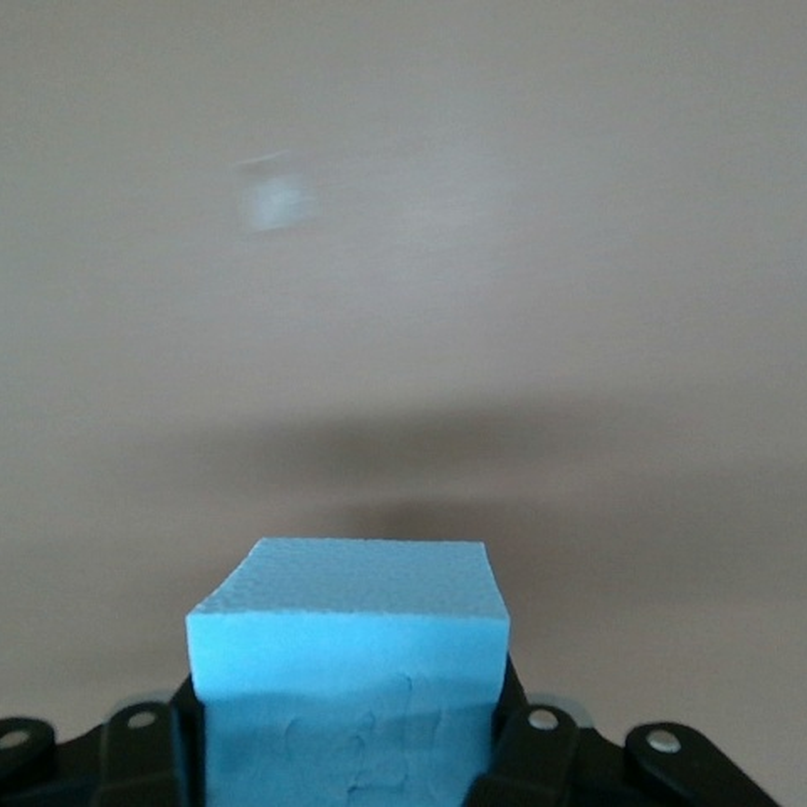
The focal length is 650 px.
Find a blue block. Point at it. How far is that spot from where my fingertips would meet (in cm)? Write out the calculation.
Where the fingertips would meet: at (361, 657), depth ≈ 16.4 cm
Blue block: at (350, 656), depth ≈ 12.0 cm
Ahead = object depth - fingertip depth = 12.0 - 16.4 = -4.4 cm
Right of the fingertips ≈ 0.1 cm
Down from the fingertips ≈ -1.7 cm
Total distance = √(ahead² + right² + down²) = √((-4.4)² + 0.1² + (-1.7)²) = 4.7 cm
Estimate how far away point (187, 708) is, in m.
0.122
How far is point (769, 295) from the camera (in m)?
0.260
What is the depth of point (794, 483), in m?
0.270
